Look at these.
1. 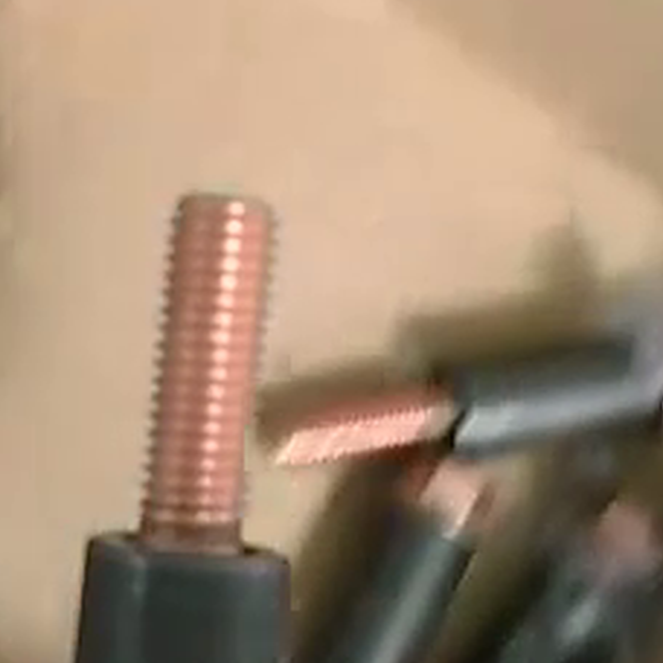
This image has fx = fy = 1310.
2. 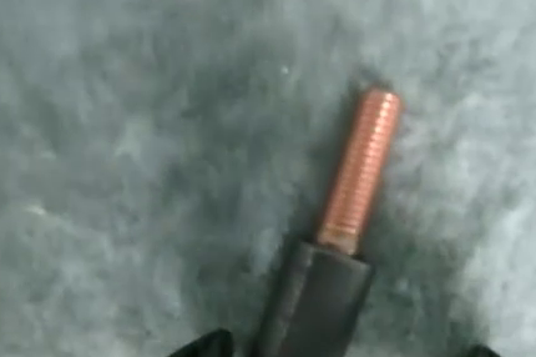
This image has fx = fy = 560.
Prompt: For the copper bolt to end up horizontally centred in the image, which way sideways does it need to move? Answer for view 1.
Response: right

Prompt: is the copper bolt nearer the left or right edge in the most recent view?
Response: right

